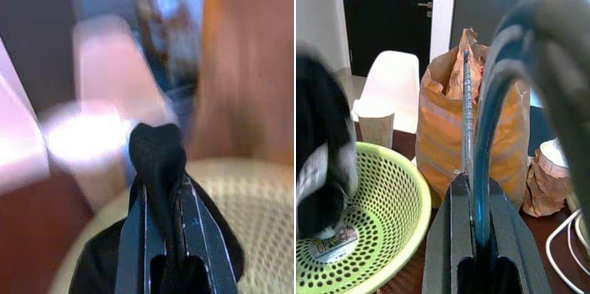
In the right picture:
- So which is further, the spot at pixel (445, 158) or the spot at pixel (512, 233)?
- the spot at pixel (445, 158)
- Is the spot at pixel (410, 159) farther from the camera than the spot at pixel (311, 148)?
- yes
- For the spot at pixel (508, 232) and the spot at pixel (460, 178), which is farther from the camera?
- the spot at pixel (460, 178)
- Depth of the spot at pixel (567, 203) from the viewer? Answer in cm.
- 48.8 centimeters
